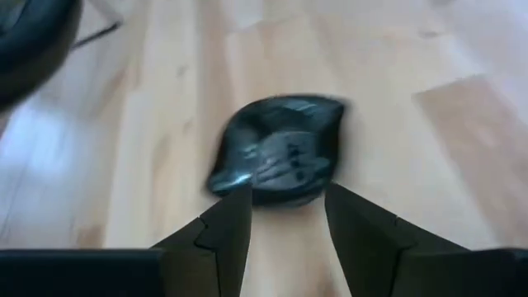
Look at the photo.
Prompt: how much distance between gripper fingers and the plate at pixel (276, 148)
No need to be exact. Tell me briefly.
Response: Distance from the fingertips to the plate: 0.07 metres.

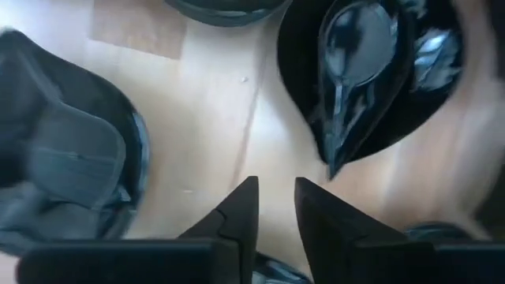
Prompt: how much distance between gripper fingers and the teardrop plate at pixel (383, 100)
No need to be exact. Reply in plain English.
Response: Distance from the fingertips to the teardrop plate at pixel (383, 100): 0.07 metres.

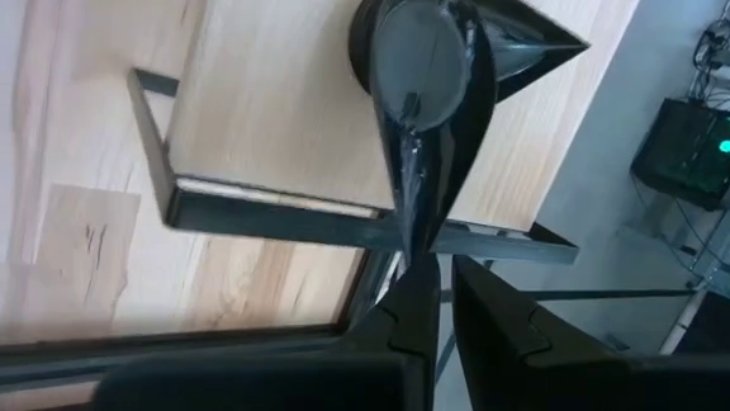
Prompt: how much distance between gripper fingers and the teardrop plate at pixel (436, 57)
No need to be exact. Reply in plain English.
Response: Distance from the fingertips to the teardrop plate at pixel (436, 57): 0.06 metres.

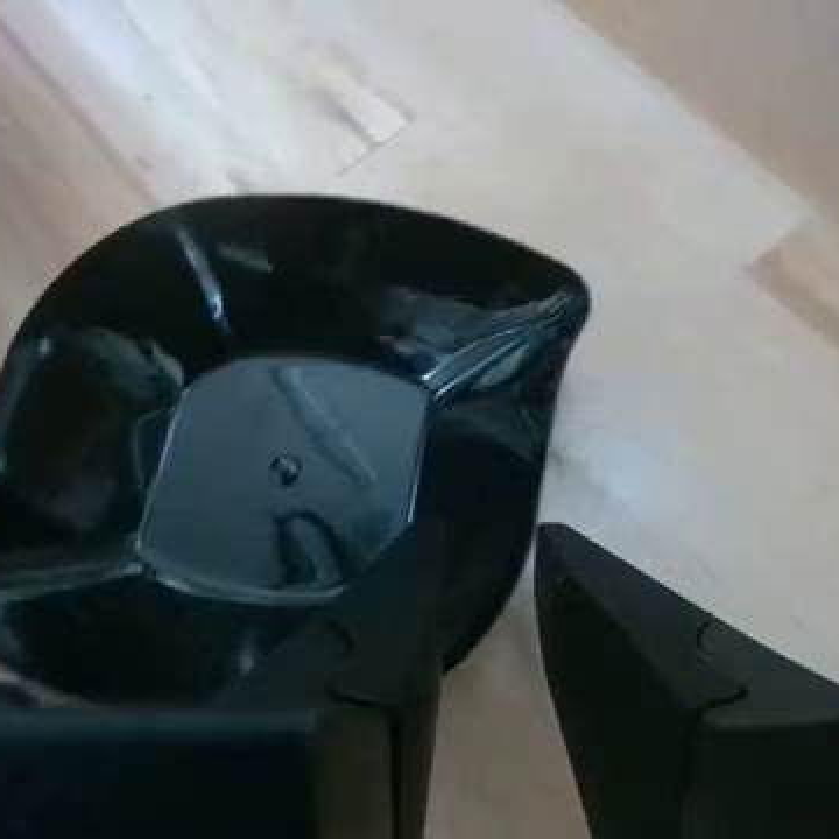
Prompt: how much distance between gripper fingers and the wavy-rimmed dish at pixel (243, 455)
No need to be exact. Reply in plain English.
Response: Distance from the fingertips to the wavy-rimmed dish at pixel (243, 455): 0.04 metres.

